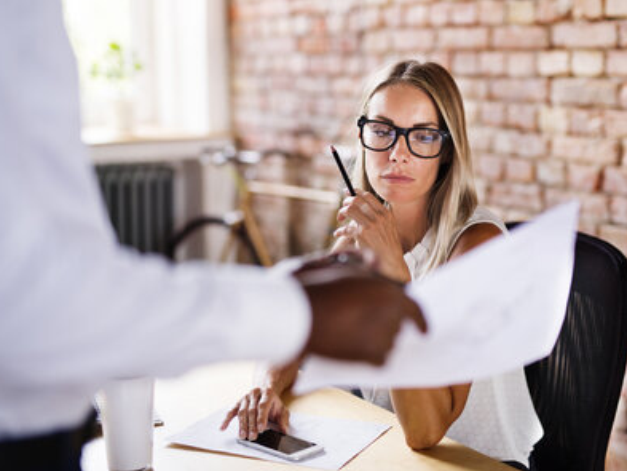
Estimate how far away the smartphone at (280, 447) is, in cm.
128.3
